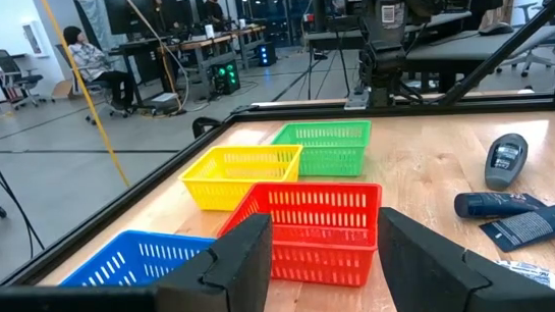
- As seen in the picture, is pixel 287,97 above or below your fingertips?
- above
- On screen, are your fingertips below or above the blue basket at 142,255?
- above
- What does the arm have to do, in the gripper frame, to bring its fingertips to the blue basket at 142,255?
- 6.6 in to the left; 6.0 in down; 7.4 in forward
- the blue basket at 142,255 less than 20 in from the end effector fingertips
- yes
